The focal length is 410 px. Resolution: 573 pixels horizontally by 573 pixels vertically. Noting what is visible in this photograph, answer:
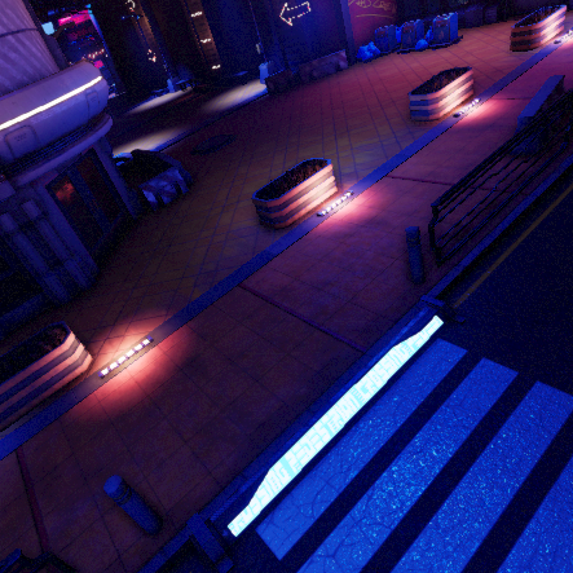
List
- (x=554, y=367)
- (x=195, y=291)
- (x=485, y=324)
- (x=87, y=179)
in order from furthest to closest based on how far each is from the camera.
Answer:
1. (x=87, y=179)
2. (x=195, y=291)
3. (x=485, y=324)
4. (x=554, y=367)

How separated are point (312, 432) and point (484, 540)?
2.19m

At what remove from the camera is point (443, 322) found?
667 cm

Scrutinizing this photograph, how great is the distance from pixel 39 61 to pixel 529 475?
40.8 feet

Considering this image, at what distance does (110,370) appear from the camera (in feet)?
25.3

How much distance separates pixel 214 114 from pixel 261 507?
2218 centimetres

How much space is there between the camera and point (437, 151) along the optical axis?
11.2 meters

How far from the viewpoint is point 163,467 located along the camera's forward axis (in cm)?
576

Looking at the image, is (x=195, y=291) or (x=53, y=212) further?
(x=53, y=212)

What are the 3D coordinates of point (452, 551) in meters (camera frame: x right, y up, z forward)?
(1.67, -2.70, 4.32)

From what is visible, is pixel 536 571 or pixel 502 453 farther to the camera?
pixel 502 453

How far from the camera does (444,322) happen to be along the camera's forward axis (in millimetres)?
6669

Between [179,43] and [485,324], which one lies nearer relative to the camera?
[485,324]

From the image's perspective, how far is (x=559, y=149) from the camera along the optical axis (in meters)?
9.36

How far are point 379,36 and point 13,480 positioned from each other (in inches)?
946

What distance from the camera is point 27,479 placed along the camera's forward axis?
6.24 metres

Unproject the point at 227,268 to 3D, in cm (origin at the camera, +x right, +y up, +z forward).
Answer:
(-141, 42, 954)

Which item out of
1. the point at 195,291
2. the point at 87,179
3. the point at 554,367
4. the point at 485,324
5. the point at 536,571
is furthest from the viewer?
the point at 87,179

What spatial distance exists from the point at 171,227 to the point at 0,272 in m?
4.62

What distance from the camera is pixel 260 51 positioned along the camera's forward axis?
24845 mm

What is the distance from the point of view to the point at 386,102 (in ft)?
51.4

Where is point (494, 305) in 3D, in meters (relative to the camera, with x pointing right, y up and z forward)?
(3.25, -0.31, 6.74)

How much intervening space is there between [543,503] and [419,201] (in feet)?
21.4
